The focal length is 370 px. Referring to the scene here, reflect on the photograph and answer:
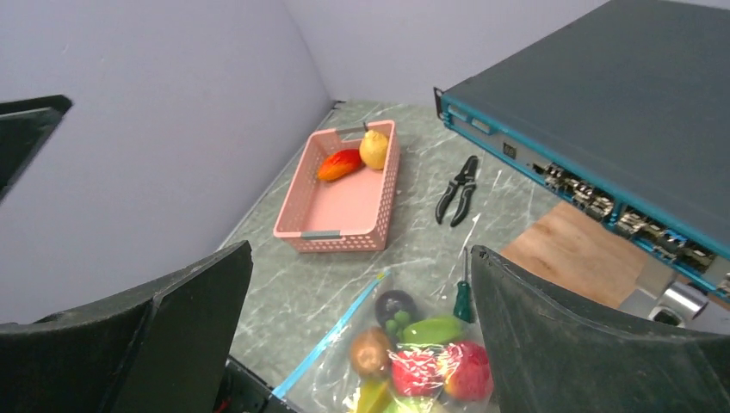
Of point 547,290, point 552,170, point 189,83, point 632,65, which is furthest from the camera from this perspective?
point 189,83

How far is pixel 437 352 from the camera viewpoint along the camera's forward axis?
500 mm

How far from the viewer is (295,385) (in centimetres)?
59.4

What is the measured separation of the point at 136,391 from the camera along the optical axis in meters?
0.08

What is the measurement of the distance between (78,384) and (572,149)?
333mm

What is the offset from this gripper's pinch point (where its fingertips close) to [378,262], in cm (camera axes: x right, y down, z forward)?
(1.8, 8.9, 54.4)

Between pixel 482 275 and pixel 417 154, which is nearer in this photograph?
pixel 482 275

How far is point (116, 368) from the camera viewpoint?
73mm

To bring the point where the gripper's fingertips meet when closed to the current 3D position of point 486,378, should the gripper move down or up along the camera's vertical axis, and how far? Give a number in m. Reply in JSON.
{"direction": "down", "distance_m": 0.196}

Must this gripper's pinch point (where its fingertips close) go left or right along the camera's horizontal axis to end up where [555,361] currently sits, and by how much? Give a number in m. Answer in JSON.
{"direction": "right", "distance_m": 0.045}

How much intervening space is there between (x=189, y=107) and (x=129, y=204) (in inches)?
9.05

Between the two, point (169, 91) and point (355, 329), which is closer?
point (355, 329)

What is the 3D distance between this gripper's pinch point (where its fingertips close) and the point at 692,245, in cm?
23.4

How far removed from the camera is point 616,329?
65mm

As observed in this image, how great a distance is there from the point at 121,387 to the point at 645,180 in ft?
1.05

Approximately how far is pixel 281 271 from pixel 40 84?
1.644 feet

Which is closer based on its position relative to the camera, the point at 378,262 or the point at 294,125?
the point at 378,262

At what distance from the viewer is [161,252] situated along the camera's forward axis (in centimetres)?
80.1

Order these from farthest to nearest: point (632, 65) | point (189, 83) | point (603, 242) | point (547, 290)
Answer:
point (189, 83) > point (603, 242) > point (632, 65) > point (547, 290)

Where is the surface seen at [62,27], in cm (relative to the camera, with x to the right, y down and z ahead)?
(-49.1, -28.1, 58.7)

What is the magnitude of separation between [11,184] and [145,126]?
18.68 inches

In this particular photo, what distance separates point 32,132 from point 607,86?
1.628 feet

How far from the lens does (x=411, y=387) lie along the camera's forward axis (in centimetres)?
47.7

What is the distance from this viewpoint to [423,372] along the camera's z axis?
0.48m

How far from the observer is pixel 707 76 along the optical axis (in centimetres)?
32.6

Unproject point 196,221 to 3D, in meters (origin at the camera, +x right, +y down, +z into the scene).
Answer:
(-0.401, 0.038, 0.853)

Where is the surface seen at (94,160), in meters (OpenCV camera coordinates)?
(-0.497, -0.080, 0.662)
